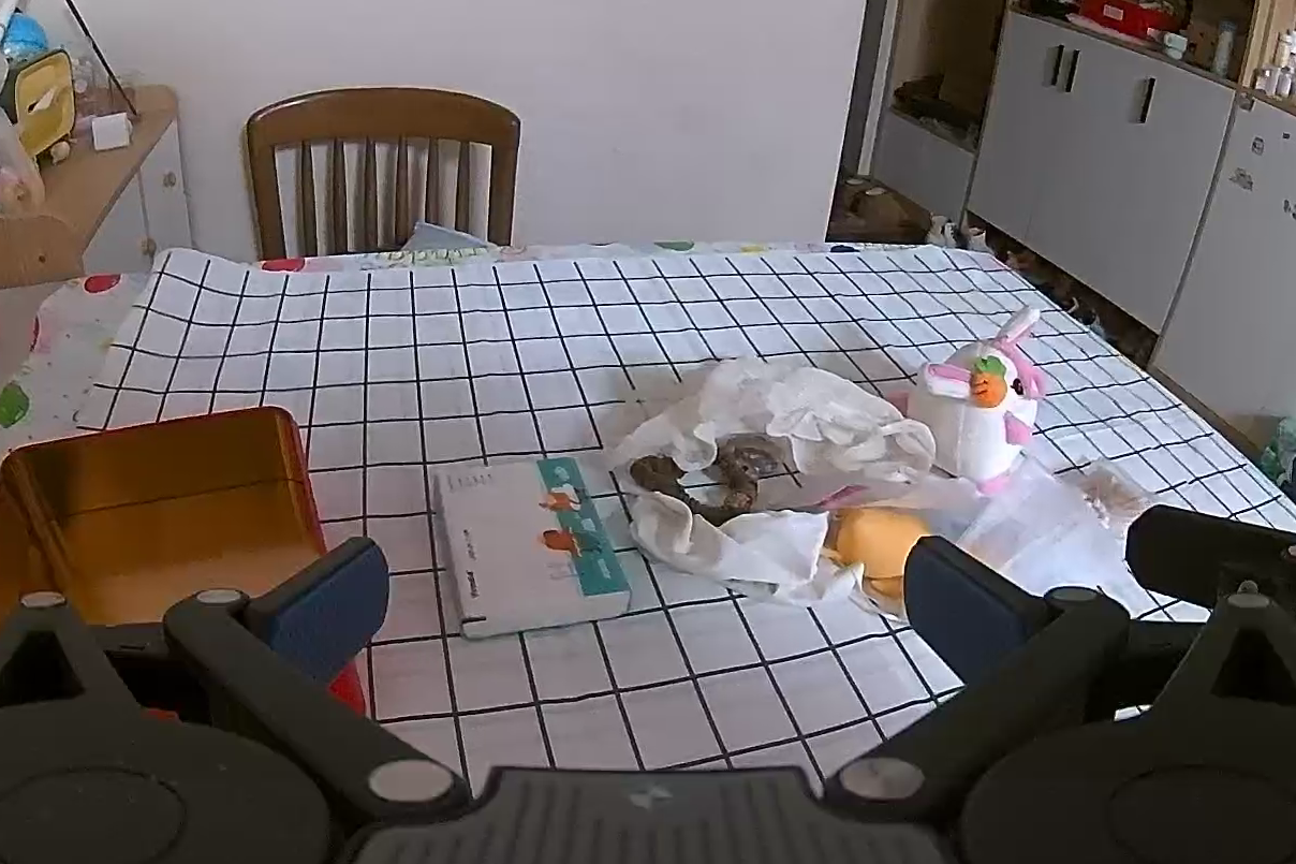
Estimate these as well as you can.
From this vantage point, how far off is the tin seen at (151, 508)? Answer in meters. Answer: 0.403 meters
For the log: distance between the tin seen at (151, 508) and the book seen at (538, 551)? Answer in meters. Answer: 0.236 meters
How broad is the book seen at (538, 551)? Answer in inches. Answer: 3.3 inches
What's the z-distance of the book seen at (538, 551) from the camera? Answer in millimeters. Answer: 402 millimeters
